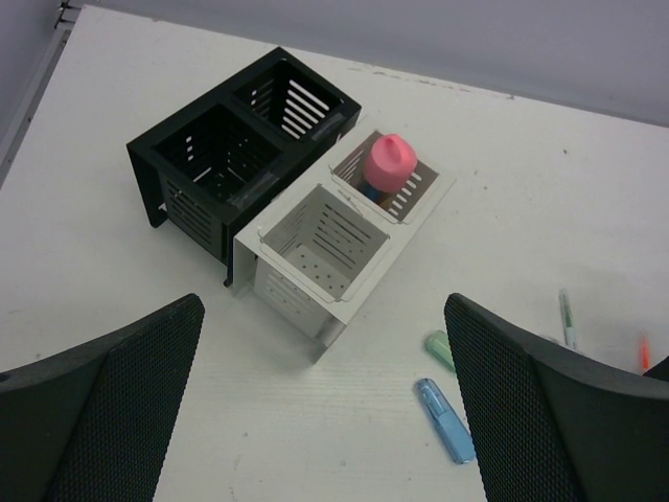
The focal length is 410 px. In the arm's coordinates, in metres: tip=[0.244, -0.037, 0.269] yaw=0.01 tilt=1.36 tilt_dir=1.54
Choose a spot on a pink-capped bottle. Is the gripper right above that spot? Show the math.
Pink-capped bottle: at (390, 162)
Where the gripper would land: (265, 417)
Gap right in the image ≈ 0.078 m
Gap up in the image ≈ 0.185 m
Image right, in the arm's axes = (cos(yaw), sin(yaw)) = (cos(0.01), sin(0.01)) = (1.000, 0.010)
Image up, in the arm's axes = (-sin(yaw), cos(yaw)) = (-0.010, 1.000)
Move = gap right * image right + gap up * image up = 0.078 * (1.000, 0.010) + 0.185 * (-0.010, 1.000) = (0.076, 0.186) m
Goal = tip + move = (0.244, -0.037) + (0.076, 0.186) = (0.320, 0.149) m
Length of the move = sqrt(0.076^2 + 0.186^2) = 0.201 m
Lined up (within 0.02 m)? 0.201 >= 0.02, so no
